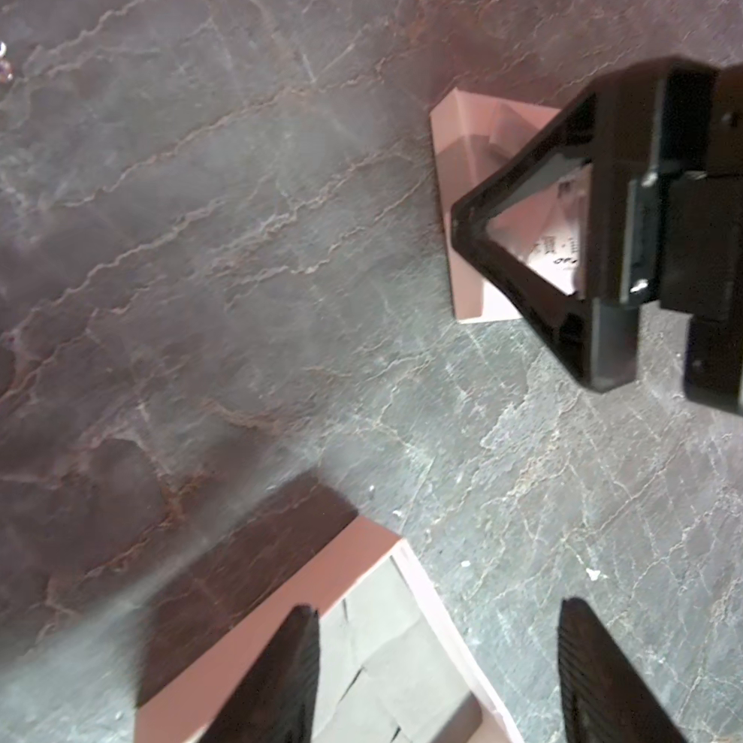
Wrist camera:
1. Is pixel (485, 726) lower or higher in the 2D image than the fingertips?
lower
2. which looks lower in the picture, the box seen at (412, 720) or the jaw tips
the box seen at (412, 720)
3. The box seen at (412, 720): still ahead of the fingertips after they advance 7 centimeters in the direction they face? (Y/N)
N
